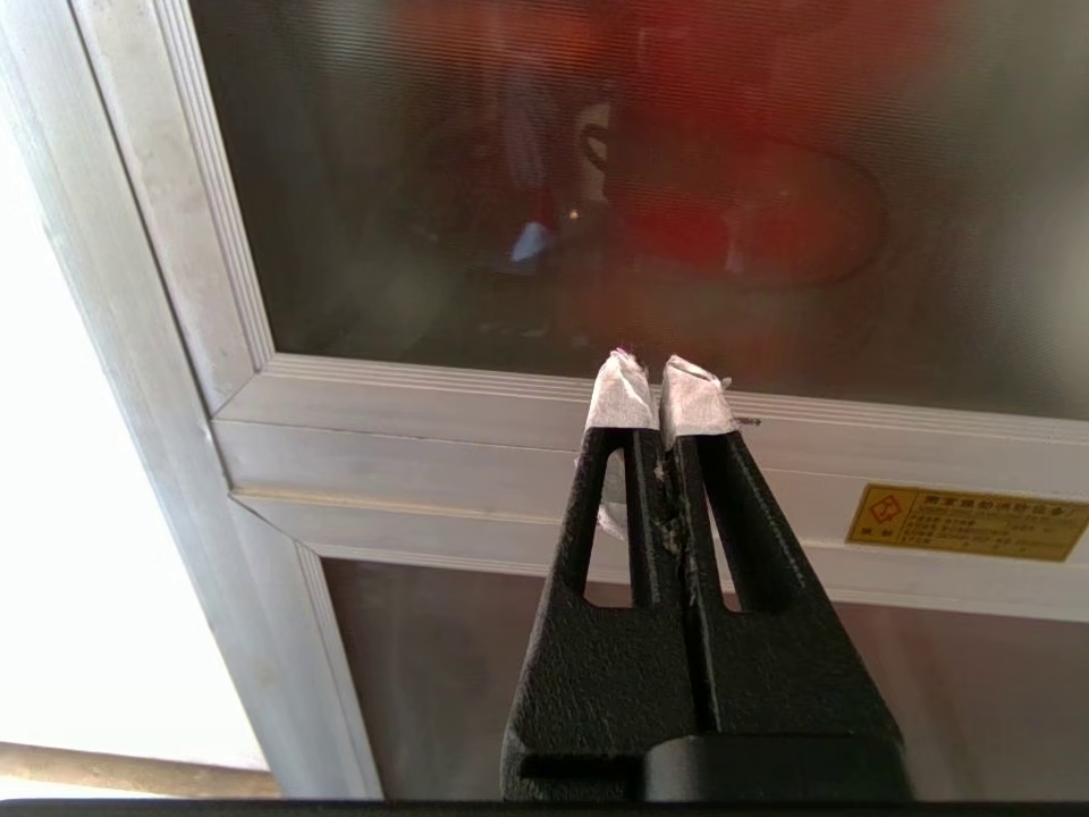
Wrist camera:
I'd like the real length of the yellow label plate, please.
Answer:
~9.1 cm
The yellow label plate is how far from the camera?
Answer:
~29.4 cm
